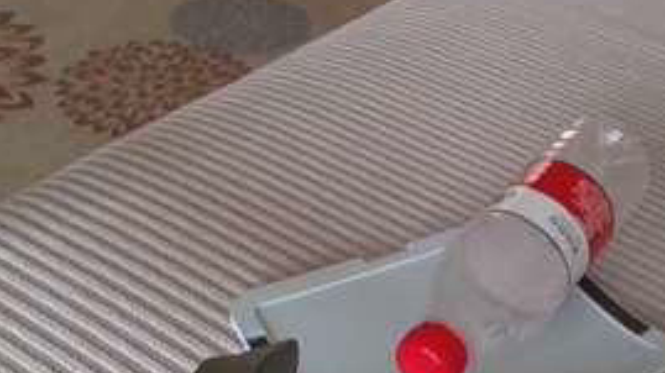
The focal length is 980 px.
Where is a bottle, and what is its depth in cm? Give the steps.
Location: (517, 260)
Edge pixels: (479, 218), (563, 302)
Size in the image = sqrt((563 - 479)^2 + (302 - 218)^2) = 119 px
Actual size: about 6.0 cm
Depth = focal length * actual size / size in the image = 980 * 6.0 / 119 = 49.4 cm
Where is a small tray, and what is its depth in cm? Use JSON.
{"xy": [352, 310], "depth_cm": 51.7}
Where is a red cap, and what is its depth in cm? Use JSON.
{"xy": [433, 356], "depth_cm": 45.2}
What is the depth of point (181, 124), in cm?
66.1
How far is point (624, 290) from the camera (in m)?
0.560
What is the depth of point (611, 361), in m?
0.502
